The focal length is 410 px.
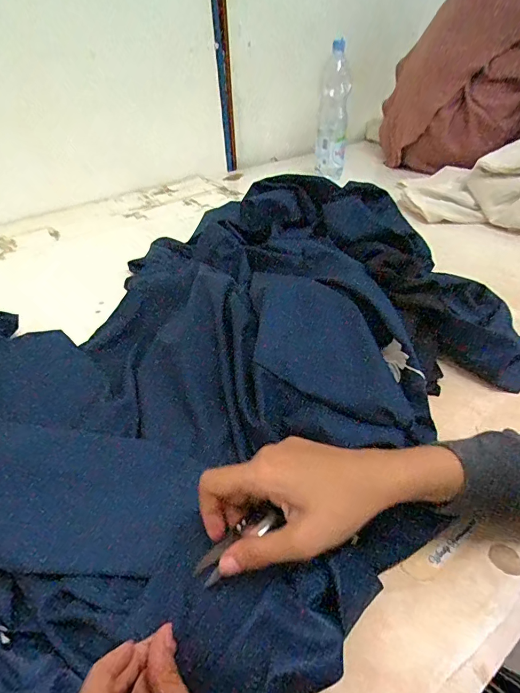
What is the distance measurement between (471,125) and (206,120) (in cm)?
84.2

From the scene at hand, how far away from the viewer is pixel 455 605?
0.328m

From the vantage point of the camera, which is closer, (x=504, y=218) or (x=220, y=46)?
(x=504, y=218)

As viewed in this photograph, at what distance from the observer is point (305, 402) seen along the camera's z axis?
42.8 cm

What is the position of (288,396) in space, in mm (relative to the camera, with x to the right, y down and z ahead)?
(29, 52, 430)

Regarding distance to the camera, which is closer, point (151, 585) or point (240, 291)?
point (151, 585)

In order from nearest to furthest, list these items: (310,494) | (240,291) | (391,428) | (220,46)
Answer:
(310,494) < (391,428) < (240,291) < (220,46)

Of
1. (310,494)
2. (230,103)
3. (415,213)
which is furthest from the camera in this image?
(230,103)

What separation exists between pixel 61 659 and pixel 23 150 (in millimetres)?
1220

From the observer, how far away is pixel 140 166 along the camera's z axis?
1.233 meters

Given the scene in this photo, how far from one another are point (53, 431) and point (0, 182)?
38.85 inches

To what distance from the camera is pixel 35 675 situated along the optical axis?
0.283 metres

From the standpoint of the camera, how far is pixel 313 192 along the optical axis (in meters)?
0.764

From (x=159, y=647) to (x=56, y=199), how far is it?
1249mm

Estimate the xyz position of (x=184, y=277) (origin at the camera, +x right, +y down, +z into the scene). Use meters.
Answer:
(-0.117, -0.108, 0.641)

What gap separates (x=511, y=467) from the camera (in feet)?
1.165

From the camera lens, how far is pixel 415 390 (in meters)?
0.436

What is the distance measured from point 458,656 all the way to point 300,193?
0.700 metres

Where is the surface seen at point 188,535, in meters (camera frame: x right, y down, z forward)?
(-0.057, 0.151, 0.329)

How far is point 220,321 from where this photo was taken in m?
0.505

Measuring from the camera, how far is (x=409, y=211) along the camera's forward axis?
3.196 feet

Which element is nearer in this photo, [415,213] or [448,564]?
[448,564]

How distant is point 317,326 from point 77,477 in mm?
284
